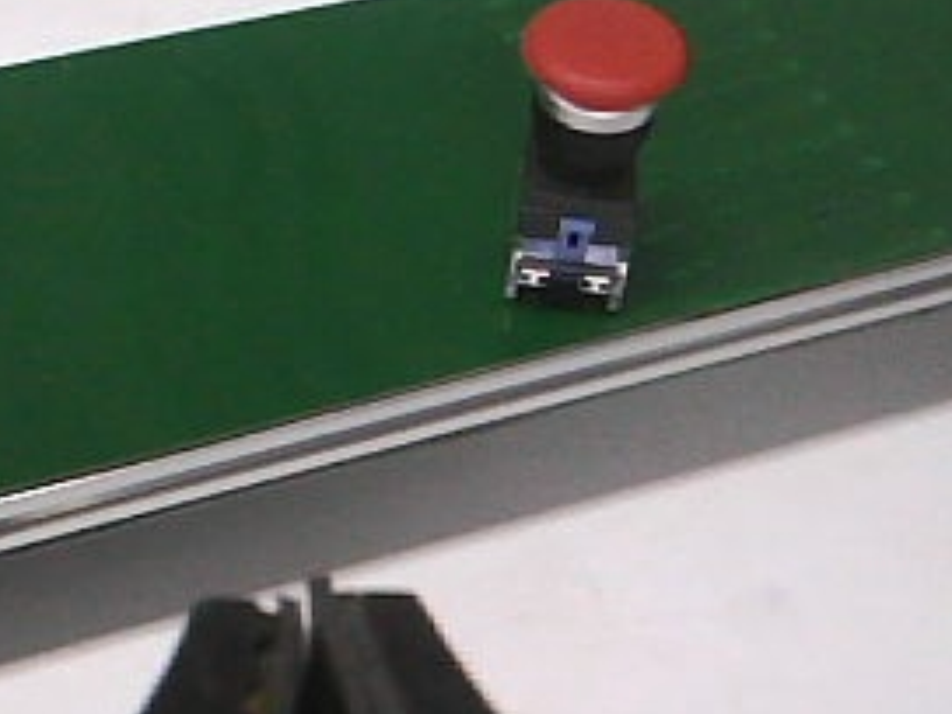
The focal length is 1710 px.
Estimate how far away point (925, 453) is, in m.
0.498
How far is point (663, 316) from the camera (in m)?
0.437
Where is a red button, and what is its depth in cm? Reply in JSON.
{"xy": [600, 50], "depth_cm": 40.2}
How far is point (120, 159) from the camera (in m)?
0.471
